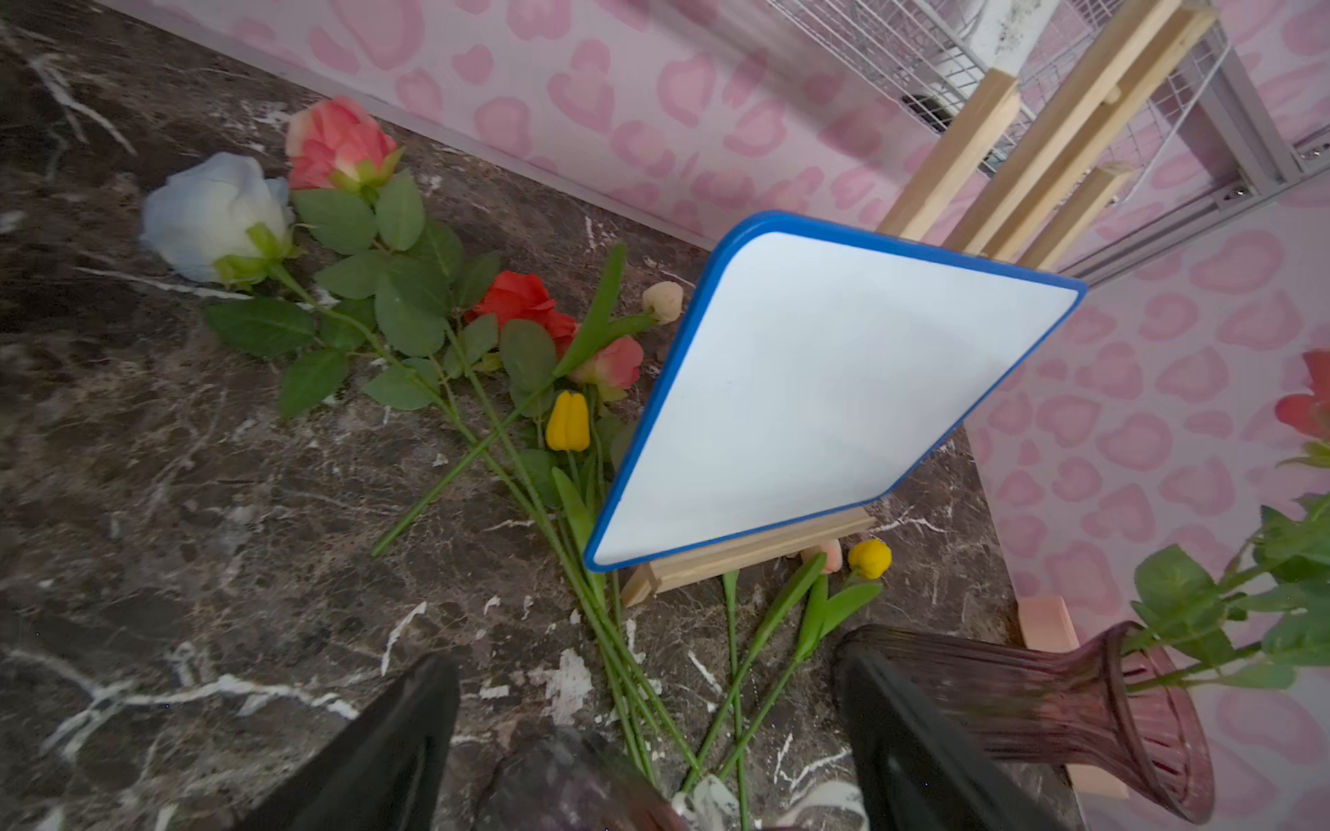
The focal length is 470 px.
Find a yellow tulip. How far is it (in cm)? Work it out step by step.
Position in the image: (570, 420)
Opposite edges: (568, 391), (568, 449)
Span in the image = 449 - 391 = 58 px
True span ~ 4.2 cm
Distance from the camera = focal length * true span / span in the image = 470 * 4.2 / 58 = 34.0 cm
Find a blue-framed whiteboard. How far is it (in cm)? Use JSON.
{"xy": [852, 336], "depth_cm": 21.8}
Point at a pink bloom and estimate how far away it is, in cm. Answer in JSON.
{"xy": [343, 154], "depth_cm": 33.9}
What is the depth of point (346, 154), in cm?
34.0
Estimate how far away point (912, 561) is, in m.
0.552
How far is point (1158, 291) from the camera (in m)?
0.625
